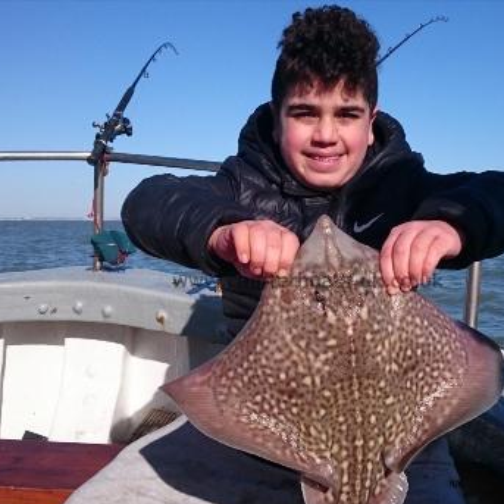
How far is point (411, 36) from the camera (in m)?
3.01
